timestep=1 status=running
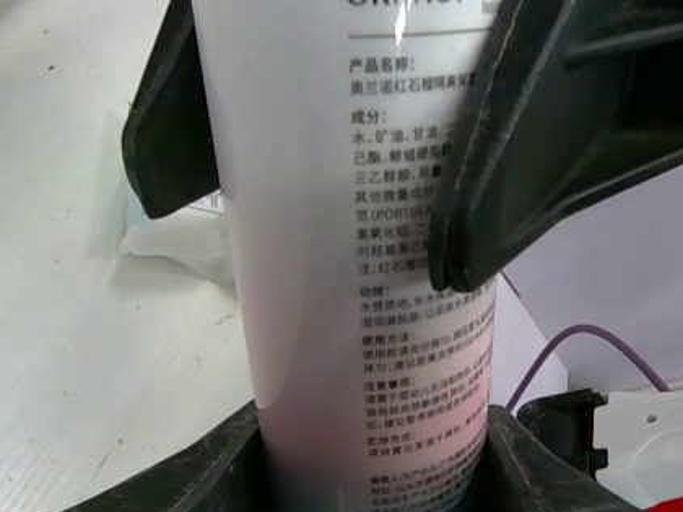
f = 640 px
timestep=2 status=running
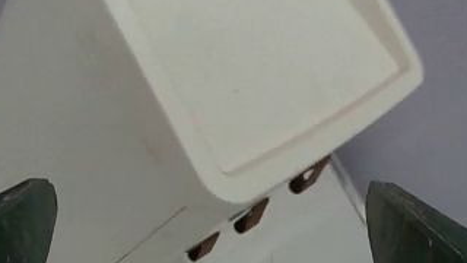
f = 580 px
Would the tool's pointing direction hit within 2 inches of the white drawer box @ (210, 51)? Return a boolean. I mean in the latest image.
False
